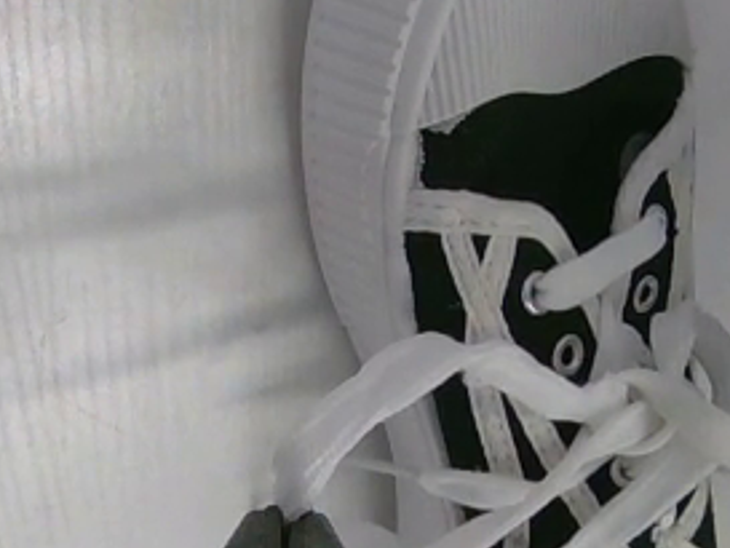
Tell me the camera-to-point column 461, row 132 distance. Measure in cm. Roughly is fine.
20cm
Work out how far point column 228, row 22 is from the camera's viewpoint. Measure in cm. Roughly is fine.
21cm
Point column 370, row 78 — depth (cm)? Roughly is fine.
20cm
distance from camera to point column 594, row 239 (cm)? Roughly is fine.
23cm
